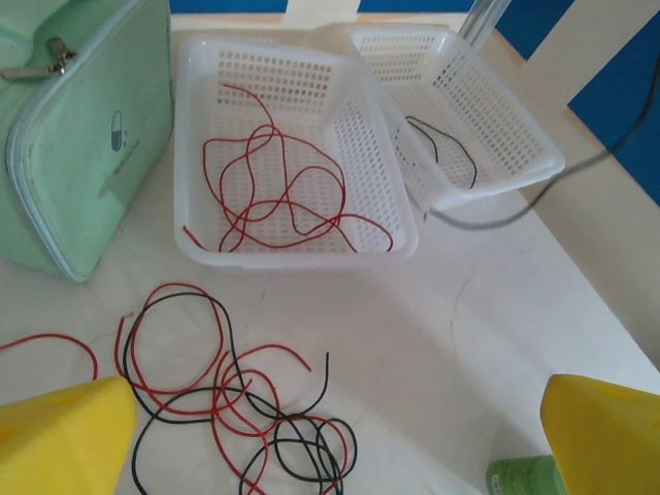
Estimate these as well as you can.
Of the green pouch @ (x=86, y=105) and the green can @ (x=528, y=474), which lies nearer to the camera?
The green pouch.
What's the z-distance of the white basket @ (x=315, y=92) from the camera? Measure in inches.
About 24.7 in.
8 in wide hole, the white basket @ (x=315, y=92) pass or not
No.
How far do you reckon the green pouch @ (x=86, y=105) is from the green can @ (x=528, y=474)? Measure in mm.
About 524 mm.
